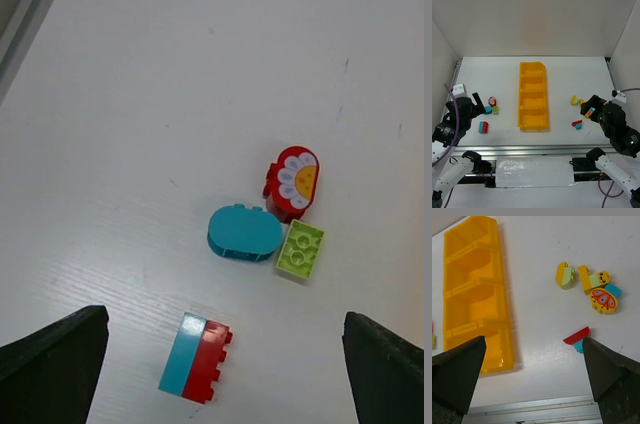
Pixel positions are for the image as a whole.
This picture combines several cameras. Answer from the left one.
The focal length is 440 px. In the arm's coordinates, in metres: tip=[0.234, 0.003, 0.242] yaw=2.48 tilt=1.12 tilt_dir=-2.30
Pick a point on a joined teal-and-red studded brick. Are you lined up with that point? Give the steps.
Joined teal-and-red studded brick: at (195, 357)
Spot straight below the gripper: (198, 351)
Gap right in the image: about -0.003 m
Gap up in the image: about -0.005 m
Image right, in the arm's axes = (cos(yaw), sin(yaw)) = (cos(2.48), sin(2.48)) = (-0.789, 0.614)
Image up, in the arm's axes = (-sin(yaw), cos(yaw)) = (-0.614, -0.789)
Move = gap right * image right + gap up * image up = -0.003 * (-0.789, 0.614) + (-0.005) * (-0.614, -0.789) = (0.005, 0.002) m
Goal = tip + move = (0.234, 0.003) + (0.005, 0.002) = (0.239, 0.005) m
Length of the move = sqrt(0.005^2 + 0.002^2) = 0.005 m
Lined up (within 0.02 m)? 0.005 < 0.02, so yes
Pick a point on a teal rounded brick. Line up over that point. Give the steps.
Teal rounded brick: at (243, 231)
Spot straight below the gripper: (198, 351)
Gap right in the image: about 0.034 m
Gap up in the image: about 0.099 m
Image right, in the arm's axes = (cos(yaw), sin(yaw)) = (cos(2.48), sin(2.48)) = (-0.789, 0.614)
Image up, in the arm's axes = (-sin(yaw), cos(yaw)) = (-0.614, -0.789)
Move = gap right * image right + gap up * image up = 0.034 * (-0.789, 0.614) + 0.099 * (-0.614, -0.789) = (-0.088, -0.057) m
Goal = tip + move = (0.234, 0.003) + (-0.088, -0.057) = (0.146, -0.054) m
Length of the move = sqrt((-0.088)^2 + (-0.057)^2) = 0.105 m
Lined up already (within 0.02 m)? 0.105 >= 0.02, so no
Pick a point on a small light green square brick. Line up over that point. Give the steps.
Small light green square brick: at (301, 247)
Spot straight below the gripper: (198, 351)
Gap right in the image: about 0.086 m
Gap up in the image: about 0.090 m
Image right, in the arm's axes = (cos(yaw), sin(yaw)) = (cos(2.48), sin(2.48)) = (-0.789, 0.614)
Image up, in the arm's axes = (-sin(yaw), cos(yaw)) = (-0.614, -0.789)
Move = gap right * image right + gap up * image up = 0.086 * (-0.789, 0.614) + 0.090 * (-0.614, -0.789) = (-0.123, -0.018) m
Goal = tip + move = (0.234, 0.003) + (-0.123, -0.018) = (0.111, -0.015) m
Length of the move = sqrt((-0.123)^2 + (-0.018)^2) = 0.124 m
Lined up already (within 0.02 m)? 0.124 >= 0.02, so no
